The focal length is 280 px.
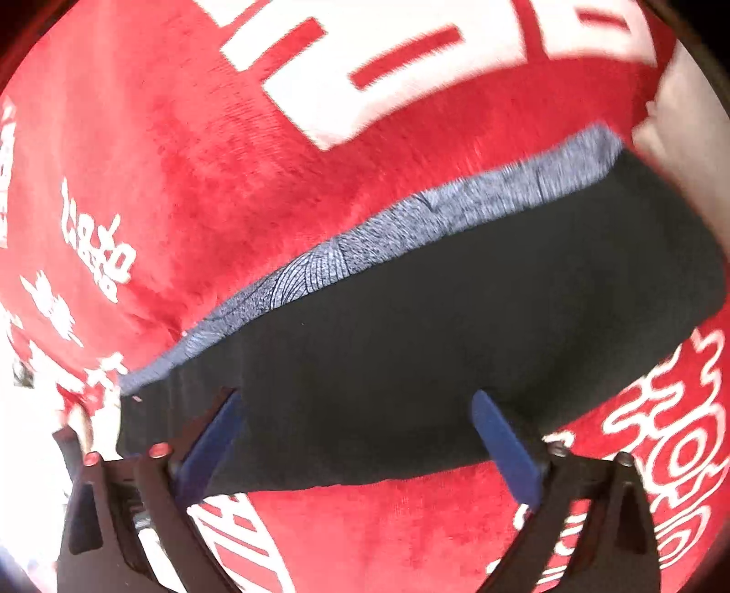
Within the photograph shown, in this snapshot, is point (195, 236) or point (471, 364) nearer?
point (471, 364)

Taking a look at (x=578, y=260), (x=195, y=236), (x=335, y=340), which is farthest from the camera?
(x=195, y=236)

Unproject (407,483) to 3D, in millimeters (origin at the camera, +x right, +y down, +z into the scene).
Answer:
(27, 98, 136)

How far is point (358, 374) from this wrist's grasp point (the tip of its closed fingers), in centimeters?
3.3

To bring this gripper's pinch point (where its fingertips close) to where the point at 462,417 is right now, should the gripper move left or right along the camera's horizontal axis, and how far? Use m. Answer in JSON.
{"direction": "right", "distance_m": 0.050}

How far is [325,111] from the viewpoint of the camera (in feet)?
0.501

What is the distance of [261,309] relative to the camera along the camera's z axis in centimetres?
22.1

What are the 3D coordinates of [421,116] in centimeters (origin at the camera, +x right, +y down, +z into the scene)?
(4.4, -13.9, 16.0)

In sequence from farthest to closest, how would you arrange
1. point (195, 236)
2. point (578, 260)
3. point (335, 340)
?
point (195, 236)
point (335, 340)
point (578, 260)

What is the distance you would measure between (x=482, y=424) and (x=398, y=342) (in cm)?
6.9

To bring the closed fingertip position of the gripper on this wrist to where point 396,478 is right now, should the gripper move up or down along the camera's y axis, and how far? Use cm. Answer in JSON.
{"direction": "down", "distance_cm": 5.7}

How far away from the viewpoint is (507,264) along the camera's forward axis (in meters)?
0.136

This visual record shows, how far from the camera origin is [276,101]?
138mm

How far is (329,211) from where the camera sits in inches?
8.74

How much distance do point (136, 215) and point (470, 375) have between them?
0.980 feet

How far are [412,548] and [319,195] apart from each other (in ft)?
0.878

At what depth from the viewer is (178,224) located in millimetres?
213

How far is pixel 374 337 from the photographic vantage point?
163mm

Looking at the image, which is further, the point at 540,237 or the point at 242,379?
the point at 242,379

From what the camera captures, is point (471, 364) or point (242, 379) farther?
point (242, 379)

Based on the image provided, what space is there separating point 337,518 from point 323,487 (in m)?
0.025

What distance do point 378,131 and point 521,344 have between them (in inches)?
6.65

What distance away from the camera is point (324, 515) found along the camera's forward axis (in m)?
0.155

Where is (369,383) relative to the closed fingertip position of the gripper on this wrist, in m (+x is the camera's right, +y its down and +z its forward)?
(0.004, 0.004, 0.028)

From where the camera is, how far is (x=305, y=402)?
0.174 meters

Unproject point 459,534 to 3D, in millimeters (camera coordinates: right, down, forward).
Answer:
(55, 123, 111)
